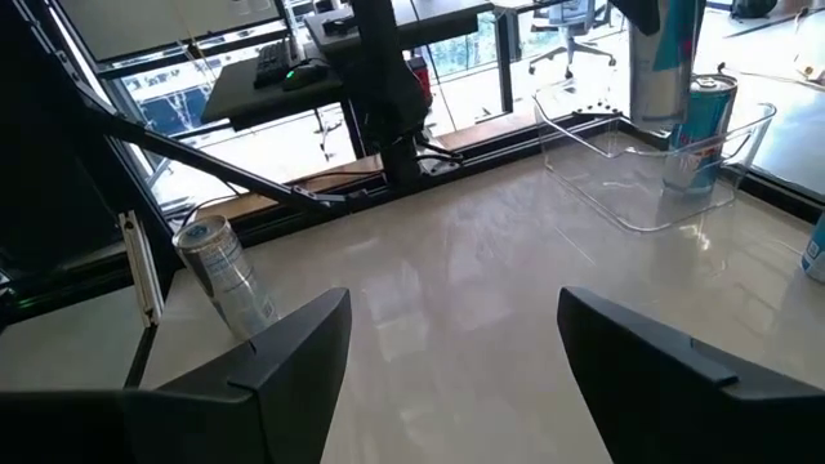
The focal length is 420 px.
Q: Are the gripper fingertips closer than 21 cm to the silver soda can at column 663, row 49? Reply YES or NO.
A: NO
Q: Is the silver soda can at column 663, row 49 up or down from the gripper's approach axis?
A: up
